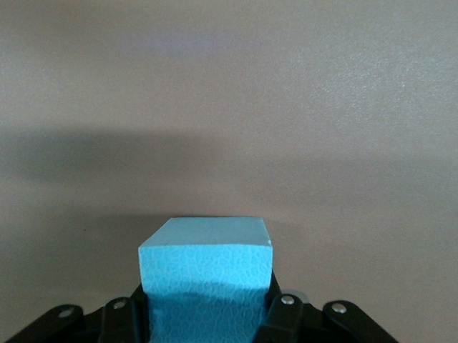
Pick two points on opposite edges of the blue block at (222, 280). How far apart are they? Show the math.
True size ≈ 5.6 cm
Edge pixels: (141, 280), (270, 280)
Apparent size = 270 − 141 = 129 px
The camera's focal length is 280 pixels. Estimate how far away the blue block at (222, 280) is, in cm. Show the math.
Distance from the camera = focal length × true size / apparent size = 280 × 5.6 / 129 = 12.2 cm
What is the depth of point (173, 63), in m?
0.162
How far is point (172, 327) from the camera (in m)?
0.122
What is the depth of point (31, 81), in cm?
16.6
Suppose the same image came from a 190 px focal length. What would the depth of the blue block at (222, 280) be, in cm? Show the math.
Distance from the camera = focal length × true size / apparent size = 190 × 5.6 / 129 = 8.2 cm
